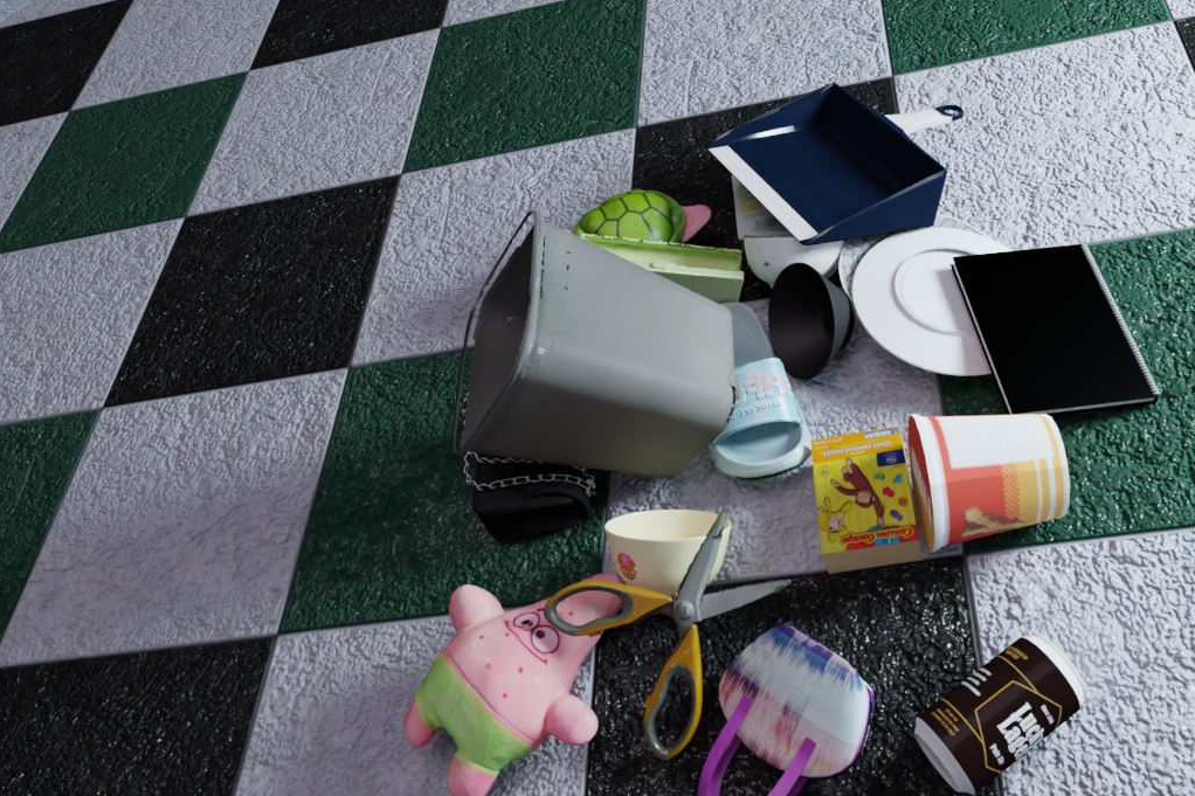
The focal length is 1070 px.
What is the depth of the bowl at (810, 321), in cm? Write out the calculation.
Edges: (804, 263), (804, 379)
Real size ~ 12.3 cm
Size in the image = 379 - 263 = 116 px
Distance = focal length * real size / size in the image = 1070 * 12.3 / 116 = 113.5 cm
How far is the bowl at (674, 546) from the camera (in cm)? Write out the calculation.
Edges: (603, 529), (731, 529)
Real size ~ 12.0 cm
Size in the image = 731 - 603 = 128 px
Distance = focal length * real size / size in the image = 1070 * 12.0 / 128 = 100.3 cm
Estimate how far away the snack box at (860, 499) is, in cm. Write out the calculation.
Edges: (855, 432), (874, 567)
Real size ~ 13.0 cm
Size in the image = sqrt((874 - 855)**2 + (567 - 432)**2) = 136 px
Distance = focal length * real size / size in the image = 1070 * 13.0 / 136 = 102.3 cm
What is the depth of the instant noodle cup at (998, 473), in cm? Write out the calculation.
Edges: (912, 485), (1070, 485)
Real size ~ 14.3 cm
Size in the image = 1070 - 912 = 158 px
Distance = focal length * real size / size in the image = 1070 * 14.3 / 158 = 96.8 cm
